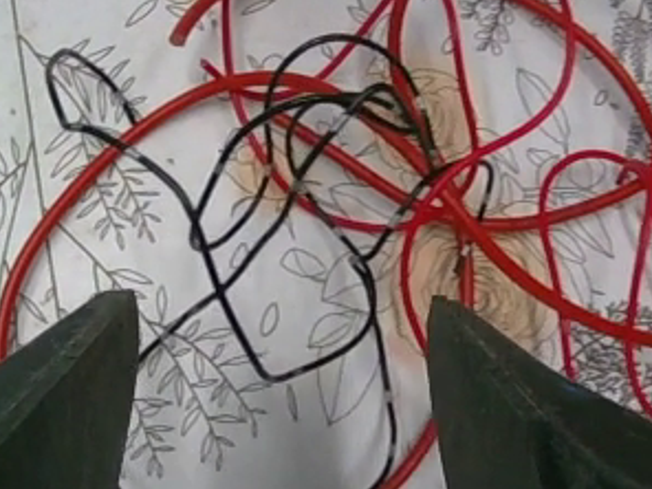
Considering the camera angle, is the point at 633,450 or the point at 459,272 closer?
the point at 633,450

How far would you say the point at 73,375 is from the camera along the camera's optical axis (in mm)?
106

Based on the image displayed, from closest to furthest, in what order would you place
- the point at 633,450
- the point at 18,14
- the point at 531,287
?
the point at 633,450 → the point at 531,287 → the point at 18,14

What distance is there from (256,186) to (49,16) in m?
0.061

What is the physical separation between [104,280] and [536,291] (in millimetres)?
91

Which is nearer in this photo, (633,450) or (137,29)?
(633,450)

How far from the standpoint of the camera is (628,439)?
0.087m

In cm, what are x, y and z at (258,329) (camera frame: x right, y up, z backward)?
(-1.5, -1.9, -19.2)

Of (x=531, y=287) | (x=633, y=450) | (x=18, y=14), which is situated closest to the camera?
(x=633, y=450)

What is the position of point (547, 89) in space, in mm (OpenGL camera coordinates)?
(54, 38, -212)

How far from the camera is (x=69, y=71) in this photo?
19.1 cm

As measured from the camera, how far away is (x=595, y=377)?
205 mm

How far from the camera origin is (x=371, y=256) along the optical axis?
19.8 cm

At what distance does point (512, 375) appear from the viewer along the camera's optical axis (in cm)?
10.6

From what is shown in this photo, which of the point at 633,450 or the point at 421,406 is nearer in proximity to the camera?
the point at 633,450

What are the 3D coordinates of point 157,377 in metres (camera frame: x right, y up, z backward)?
(-0.037, -0.029, -0.187)

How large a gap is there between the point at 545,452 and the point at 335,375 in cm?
11.1

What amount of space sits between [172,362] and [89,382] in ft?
0.244

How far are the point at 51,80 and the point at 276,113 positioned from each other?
51 millimetres

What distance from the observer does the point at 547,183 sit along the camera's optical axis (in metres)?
0.206

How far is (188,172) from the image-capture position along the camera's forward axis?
0.634 ft

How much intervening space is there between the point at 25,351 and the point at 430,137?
117 millimetres

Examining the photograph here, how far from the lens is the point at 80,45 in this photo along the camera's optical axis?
192 mm
